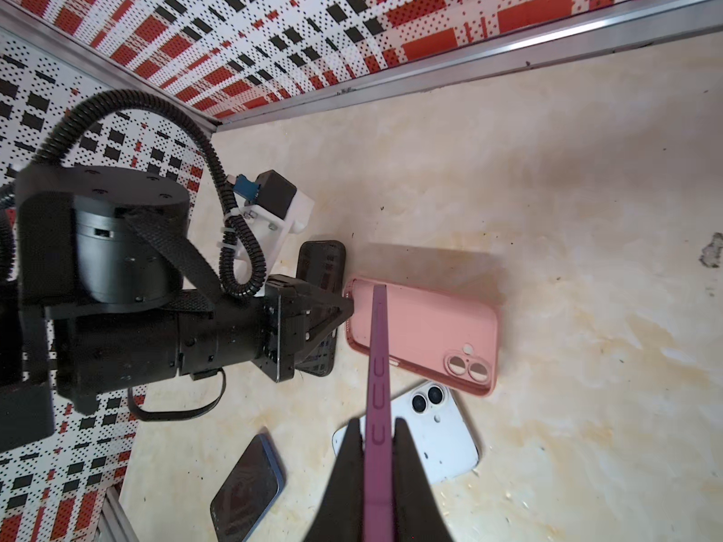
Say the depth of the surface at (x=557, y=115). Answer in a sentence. The surface at (x=557, y=115) is at a depth of 10.0 inches.
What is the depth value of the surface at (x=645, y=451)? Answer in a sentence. From where the picture was taken, the surface at (x=645, y=451) is about 7.6 inches away.
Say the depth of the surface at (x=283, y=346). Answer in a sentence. From the look of it, the surface at (x=283, y=346) is 8.7 inches from the camera.
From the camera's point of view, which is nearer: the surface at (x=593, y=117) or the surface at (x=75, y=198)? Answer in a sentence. Checking the surface at (x=593, y=117) against the surface at (x=75, y=198), the one with less depth is the surface at (x=75, y=198).
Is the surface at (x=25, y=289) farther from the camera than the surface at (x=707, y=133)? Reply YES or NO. NO
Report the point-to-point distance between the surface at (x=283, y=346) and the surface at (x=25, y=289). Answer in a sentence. The direct distance between the surface at (x=283, y=346) and the surface at (x=25, y=289) works out to 5.2 inches.
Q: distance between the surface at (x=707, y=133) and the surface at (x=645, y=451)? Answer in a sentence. The segment joining the surface at (x=707, y=133) and the surface at (x=645, y=451) has a length of 8.0 inches.
